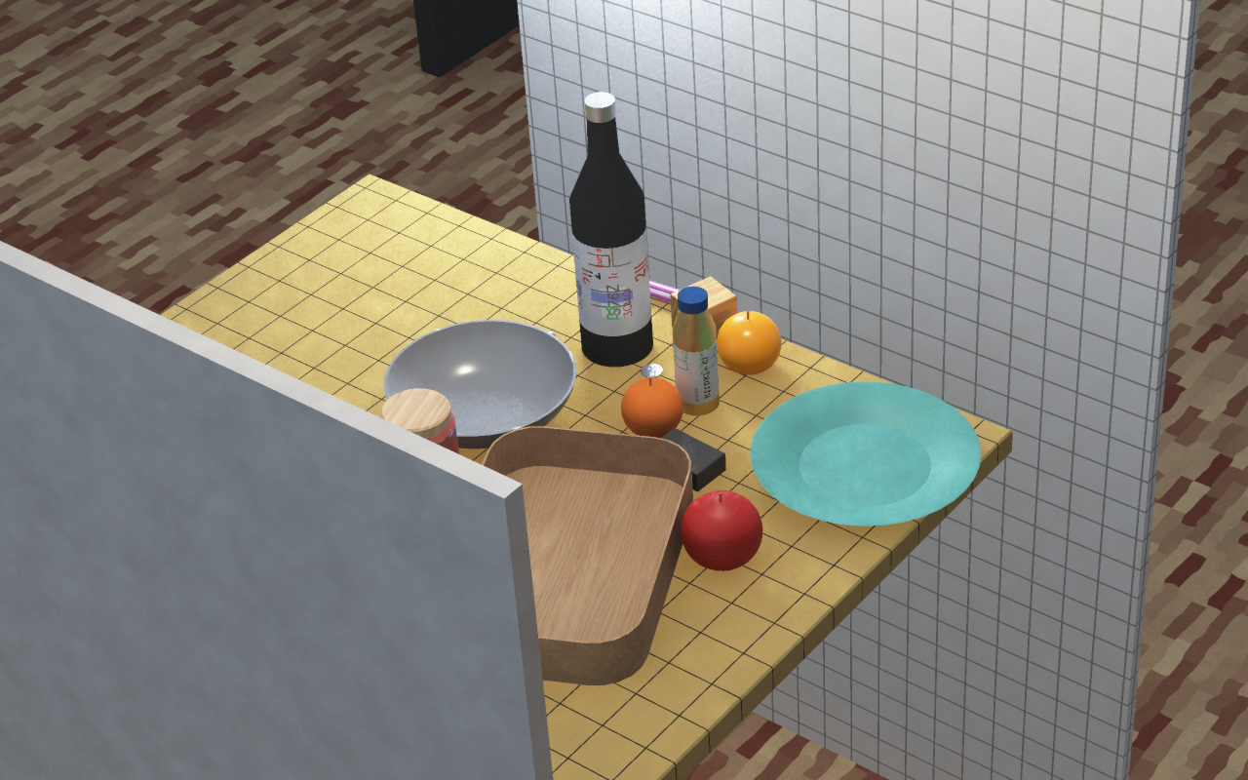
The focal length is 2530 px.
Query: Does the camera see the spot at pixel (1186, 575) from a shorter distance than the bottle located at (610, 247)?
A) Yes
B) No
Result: B
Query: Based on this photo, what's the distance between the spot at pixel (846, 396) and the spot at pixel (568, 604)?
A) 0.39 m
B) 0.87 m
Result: A
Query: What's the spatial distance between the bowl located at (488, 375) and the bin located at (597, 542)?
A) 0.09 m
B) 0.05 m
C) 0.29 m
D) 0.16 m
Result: C
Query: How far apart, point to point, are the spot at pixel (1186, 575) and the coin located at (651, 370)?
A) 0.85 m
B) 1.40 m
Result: B
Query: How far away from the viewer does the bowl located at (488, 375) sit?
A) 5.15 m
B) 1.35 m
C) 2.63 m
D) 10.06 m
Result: C
